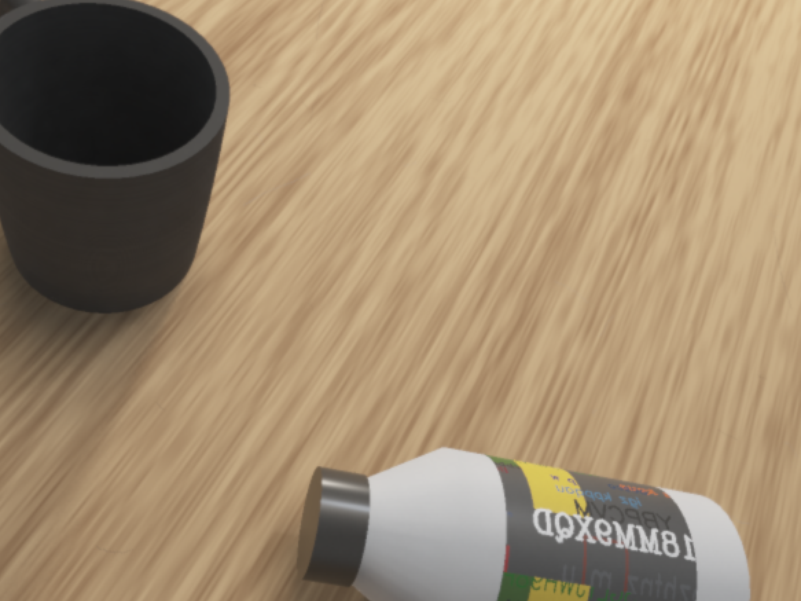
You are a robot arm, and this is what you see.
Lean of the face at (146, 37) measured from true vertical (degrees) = 1
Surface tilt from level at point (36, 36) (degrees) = 89
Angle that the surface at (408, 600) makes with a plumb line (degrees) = 22
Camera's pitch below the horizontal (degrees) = 53
